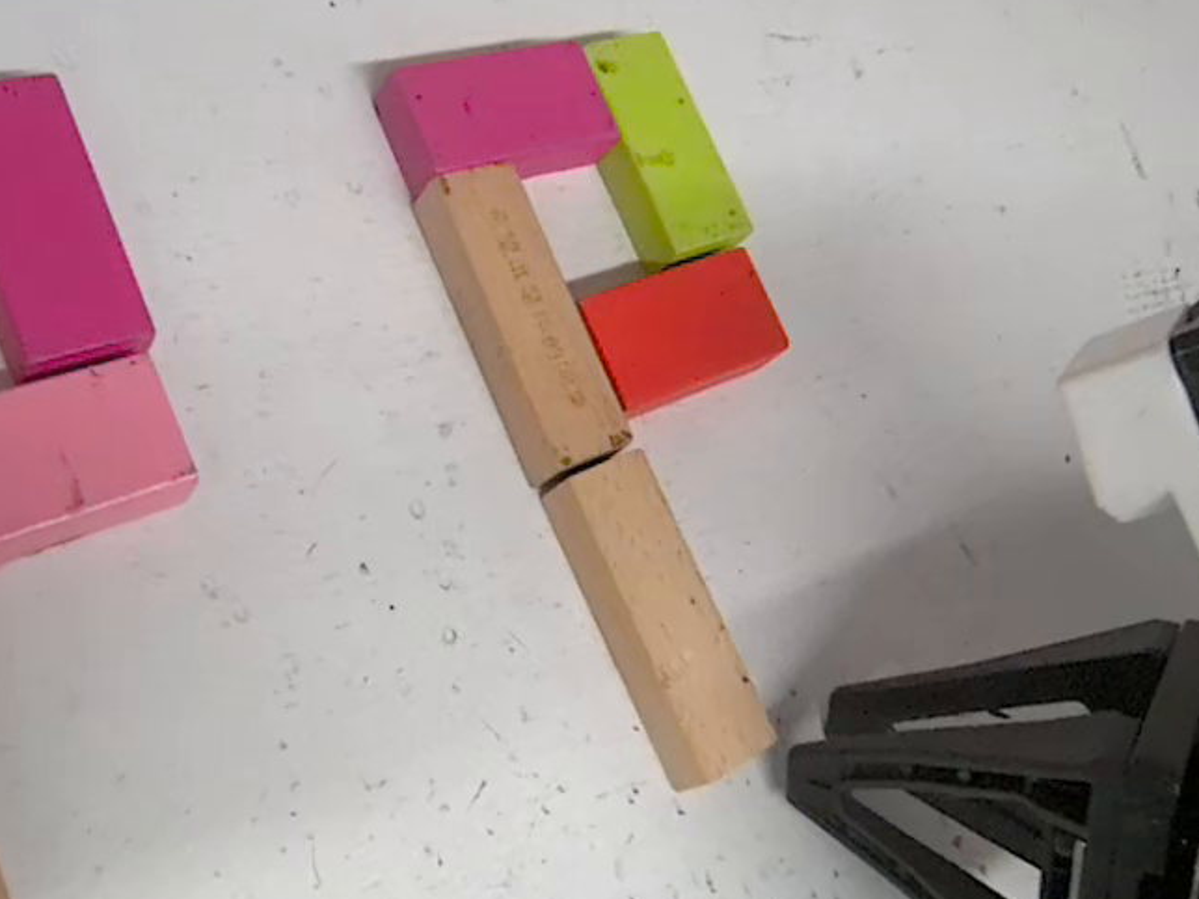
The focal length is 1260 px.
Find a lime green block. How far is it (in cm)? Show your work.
Pixel: (667, 177)
Endpoints: (601, 41), (702, 253)
Apparent span = sqrt((702 - 601)**2 + (253 - 41)**2) = 235 px
Real span ~ 6.2 cm
Distance from the camera = focal length * real span / apparent span = 1260 * 6.2 / 235 = 33.2 cm
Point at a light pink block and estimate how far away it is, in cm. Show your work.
Pixel: (10, 471)
Endpoints: (4, 390), (56, 543)
Apparent span = sqrt((56 - 4)**2 + (543 - 390)**2) = 162 px
Real span ~ 3.1 cm
Distance from the camera = focal length * real span / apparent span = 1260 * 3.1 / 162 = 24.1 cm
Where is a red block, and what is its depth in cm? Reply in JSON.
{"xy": [680, 332], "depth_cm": 32.7}
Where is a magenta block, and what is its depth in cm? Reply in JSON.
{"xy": [47, 246], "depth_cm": 26.1}
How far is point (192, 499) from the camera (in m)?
0.275
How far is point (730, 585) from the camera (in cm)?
33.0
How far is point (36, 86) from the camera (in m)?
0.271
